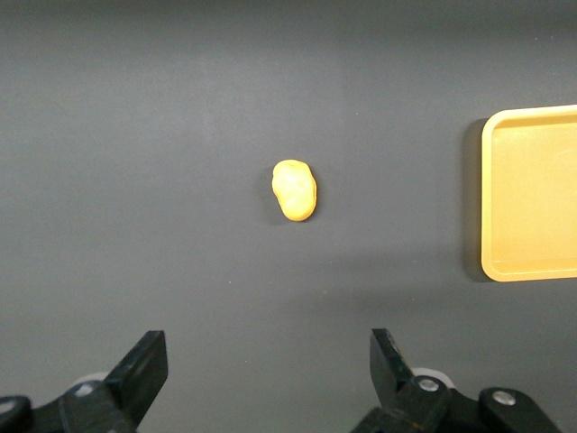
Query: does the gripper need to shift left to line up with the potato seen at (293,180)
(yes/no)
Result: No
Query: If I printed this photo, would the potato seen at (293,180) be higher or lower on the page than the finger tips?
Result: Higher
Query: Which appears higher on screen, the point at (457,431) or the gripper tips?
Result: The gripper tips
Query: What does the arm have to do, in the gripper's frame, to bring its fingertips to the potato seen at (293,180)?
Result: Right by 0.5 inches, up by 3.5 inches and forward by 14.1 inches
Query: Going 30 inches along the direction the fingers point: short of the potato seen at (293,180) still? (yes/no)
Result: No
